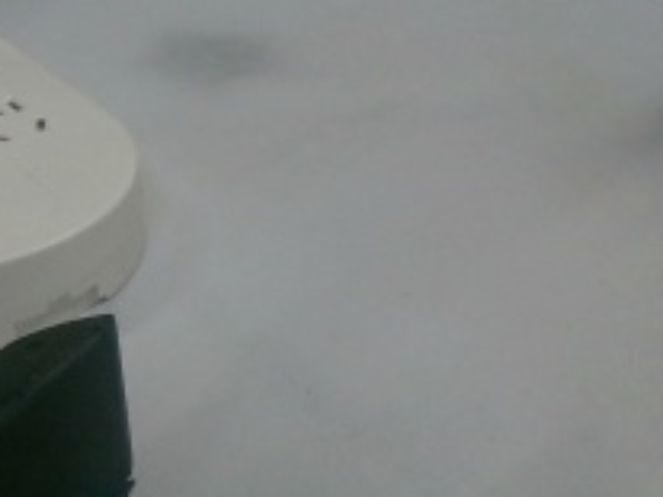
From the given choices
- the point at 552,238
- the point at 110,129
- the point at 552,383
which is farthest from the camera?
the point at 552,238

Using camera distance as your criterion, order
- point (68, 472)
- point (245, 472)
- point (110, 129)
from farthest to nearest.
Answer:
point (110, 129)
point (245, 472)
point (68, 472)

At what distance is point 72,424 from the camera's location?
78mm

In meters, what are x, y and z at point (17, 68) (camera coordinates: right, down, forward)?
(-0.107, -0.061, 0.254)

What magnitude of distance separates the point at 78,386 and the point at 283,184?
19.4 centimetres

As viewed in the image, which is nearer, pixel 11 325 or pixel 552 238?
pixel 11 325

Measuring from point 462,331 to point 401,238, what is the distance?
48mm

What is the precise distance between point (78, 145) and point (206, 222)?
47 mm

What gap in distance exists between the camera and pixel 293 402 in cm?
18.8

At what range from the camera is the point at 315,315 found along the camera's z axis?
215 millimetres

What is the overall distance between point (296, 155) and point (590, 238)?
121 mm

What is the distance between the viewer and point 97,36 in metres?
0.35

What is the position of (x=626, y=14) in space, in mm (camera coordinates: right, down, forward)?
(200, -158, 462)

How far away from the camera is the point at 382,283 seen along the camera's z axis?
229 mm

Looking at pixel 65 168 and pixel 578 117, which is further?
pixel 578 117

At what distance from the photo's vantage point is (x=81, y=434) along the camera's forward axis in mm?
79

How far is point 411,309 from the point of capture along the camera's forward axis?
8.72 inches

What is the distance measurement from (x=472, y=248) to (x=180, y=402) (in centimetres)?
11.7

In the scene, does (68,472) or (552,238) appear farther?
(552,238)

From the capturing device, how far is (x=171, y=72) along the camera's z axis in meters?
0.33

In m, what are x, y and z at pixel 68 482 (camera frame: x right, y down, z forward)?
(-0.028, 0.026, 0.077)

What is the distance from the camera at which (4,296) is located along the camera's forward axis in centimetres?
18.2

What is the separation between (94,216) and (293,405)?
7.4cm
